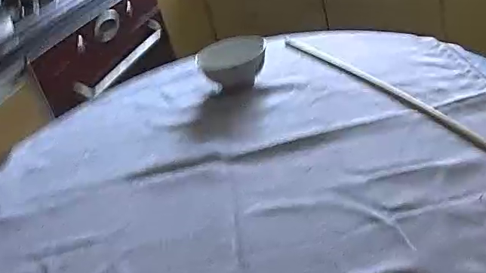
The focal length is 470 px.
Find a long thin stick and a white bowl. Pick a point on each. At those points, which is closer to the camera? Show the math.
Long thin stick: at (447, 124), depth: about 48.9 cm
White bowl: at (231, 60), depth: about 75.0 cm
Depths: 48.9 < 75.0
Answer: long thin stick
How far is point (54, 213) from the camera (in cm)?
60.1
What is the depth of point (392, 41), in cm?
71.9
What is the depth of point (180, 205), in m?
0.529
